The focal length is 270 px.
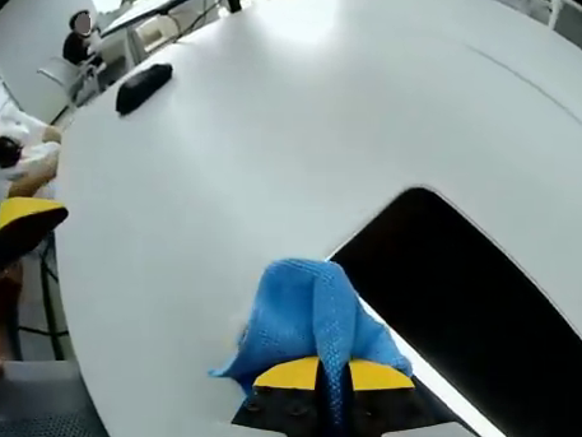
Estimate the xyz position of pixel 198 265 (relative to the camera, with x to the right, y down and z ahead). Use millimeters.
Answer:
(-62, 30, 170)

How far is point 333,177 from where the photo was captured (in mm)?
183

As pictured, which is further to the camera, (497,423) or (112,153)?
(112,153)

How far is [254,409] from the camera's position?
67mm

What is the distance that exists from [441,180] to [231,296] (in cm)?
16.1

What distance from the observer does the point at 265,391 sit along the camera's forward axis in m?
0.077

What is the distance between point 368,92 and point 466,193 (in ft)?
0.434

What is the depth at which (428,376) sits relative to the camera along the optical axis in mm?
107

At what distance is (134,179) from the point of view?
231 millimetres

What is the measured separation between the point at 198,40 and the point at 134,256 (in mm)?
432

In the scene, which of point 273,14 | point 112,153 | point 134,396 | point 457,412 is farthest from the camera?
point 273,14

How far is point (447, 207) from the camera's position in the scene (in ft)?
0.494

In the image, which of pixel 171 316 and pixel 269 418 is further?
pixel 171 316

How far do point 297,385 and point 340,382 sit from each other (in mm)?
21

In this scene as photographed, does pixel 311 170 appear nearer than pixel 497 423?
No

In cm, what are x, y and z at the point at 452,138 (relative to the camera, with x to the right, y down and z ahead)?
(13.0, -6.9, 18.4)

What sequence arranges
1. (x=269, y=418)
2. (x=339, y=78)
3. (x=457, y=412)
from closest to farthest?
(x=269, y=418) < (x=457, y=412) < (x=339, y=78)

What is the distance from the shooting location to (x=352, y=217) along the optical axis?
6.51 inches

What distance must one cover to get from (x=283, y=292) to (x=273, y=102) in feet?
0.620

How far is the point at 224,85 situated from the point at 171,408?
12.14 inches

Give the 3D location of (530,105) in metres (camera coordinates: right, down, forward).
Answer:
(0.266, -0.140, 0.195)

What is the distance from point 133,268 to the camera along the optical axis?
0.592ft

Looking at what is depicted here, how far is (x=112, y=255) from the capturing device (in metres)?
0.191
